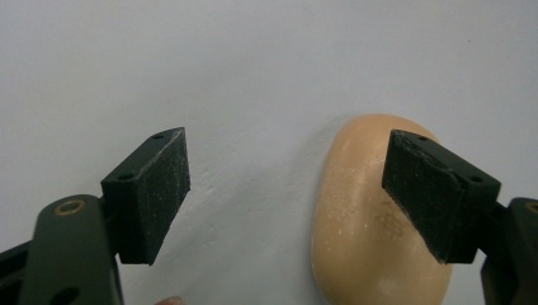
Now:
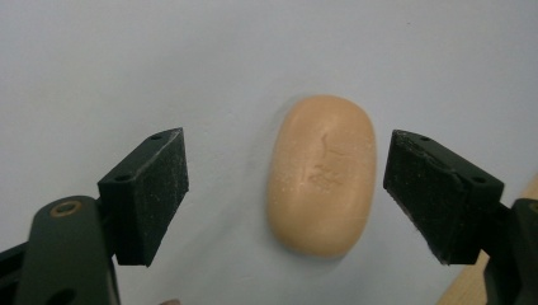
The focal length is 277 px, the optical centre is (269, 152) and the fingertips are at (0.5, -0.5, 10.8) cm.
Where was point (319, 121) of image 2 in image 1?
[373, 142]
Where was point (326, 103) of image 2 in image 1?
[381, 122]
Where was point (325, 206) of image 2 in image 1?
[393, 257]
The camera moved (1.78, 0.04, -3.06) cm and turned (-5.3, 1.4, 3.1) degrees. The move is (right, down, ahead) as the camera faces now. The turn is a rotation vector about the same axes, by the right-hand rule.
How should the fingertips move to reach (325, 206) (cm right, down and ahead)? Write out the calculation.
Match in image 1: (393, 257)
Lens distortion: small
With the camera's turn undone = (393, 257) rotated by (5.3, -1.4, -3.1) degrees = (386, 221)
Shift in x = 386 − 325 = 61 px
Pixels from centre = 386 − 269 = 117 px
Depth = (focal length × move right − pixels from centre × move ahead) / shift = (277 × 1.78 − 117 × (-3.06)) / 61 = (493.06 − (-358.02)) / 61 = 851.08 / 61 = 14.0 cm
Right of the camera = (x − centre x) × depth / focal length = (325 − 269) × 14.0 / 277 = 2.8 cm
Down from the camera = (y − centre y) × depth / focal length = (206 − 152) × 14.0 / 277 = 2.7 cm
Offset = (right, down, depth) − fingertips = (2.8, 2.7, 14.0) − (0.5, -0.5, 10.8) = (2.3, 3.2, 3.2) cm
Is that point where the fingertips would close? no
